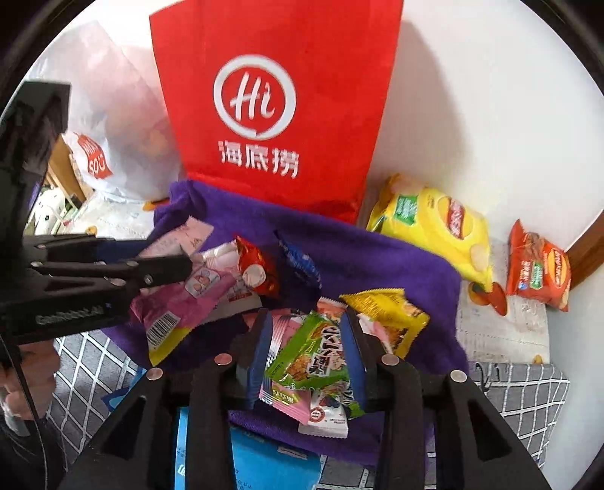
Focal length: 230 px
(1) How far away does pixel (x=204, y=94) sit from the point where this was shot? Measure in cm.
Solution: 16.8 cm.
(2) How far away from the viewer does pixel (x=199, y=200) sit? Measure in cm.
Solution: 26.9 cm.
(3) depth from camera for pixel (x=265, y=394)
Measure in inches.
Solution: 5.6 in.
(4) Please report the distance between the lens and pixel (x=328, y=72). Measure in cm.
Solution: 12.9 cm.
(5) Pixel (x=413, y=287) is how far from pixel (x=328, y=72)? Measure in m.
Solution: 0.213 m.
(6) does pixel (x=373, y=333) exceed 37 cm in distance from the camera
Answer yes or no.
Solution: No.
